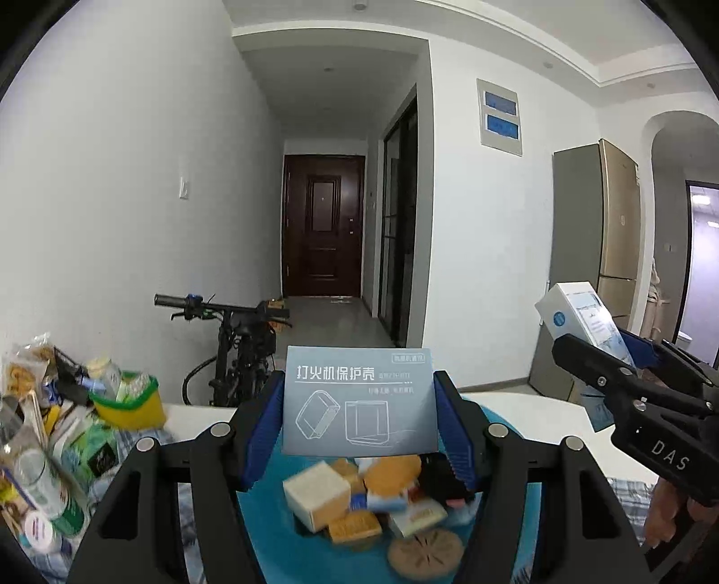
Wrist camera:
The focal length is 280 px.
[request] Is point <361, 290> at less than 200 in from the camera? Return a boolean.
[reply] True
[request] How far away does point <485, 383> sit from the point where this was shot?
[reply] Its depth is about 180.5 cm.
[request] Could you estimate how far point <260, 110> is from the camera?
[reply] Roughly 206.1 cm from the viewpoint.
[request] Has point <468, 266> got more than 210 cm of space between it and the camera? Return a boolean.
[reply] False
